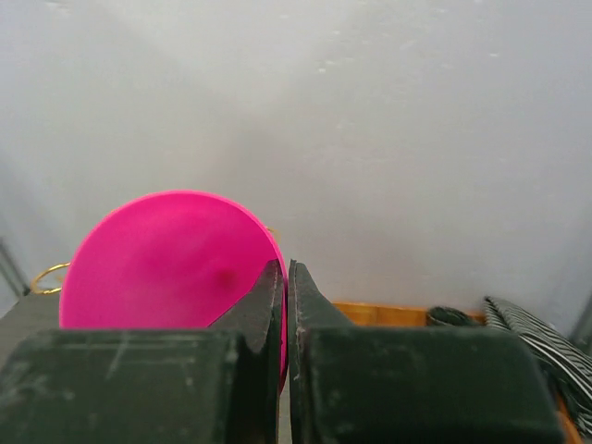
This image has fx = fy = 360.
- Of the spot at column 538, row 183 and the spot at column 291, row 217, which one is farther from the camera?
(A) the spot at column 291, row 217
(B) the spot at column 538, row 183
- A
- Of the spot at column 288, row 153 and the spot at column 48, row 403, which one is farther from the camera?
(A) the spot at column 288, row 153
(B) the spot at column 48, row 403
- A
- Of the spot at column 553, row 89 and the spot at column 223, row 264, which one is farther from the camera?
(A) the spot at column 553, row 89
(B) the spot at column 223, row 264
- A
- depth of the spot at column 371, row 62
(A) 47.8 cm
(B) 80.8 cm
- A
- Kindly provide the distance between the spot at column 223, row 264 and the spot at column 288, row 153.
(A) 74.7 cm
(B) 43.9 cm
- B
